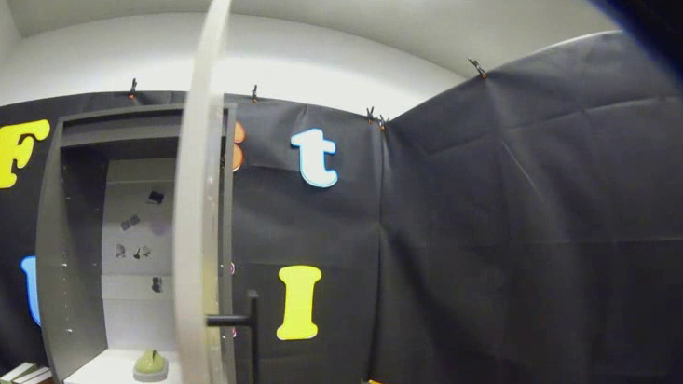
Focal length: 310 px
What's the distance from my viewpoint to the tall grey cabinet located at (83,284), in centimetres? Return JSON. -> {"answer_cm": 49.1}
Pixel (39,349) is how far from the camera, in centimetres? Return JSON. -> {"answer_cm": 47.6}
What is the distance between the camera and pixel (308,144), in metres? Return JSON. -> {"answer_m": 1.219}
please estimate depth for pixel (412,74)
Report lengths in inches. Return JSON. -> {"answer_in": 66.4}
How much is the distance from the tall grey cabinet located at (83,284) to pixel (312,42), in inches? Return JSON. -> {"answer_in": 62.3}
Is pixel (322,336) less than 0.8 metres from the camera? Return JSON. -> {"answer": false}
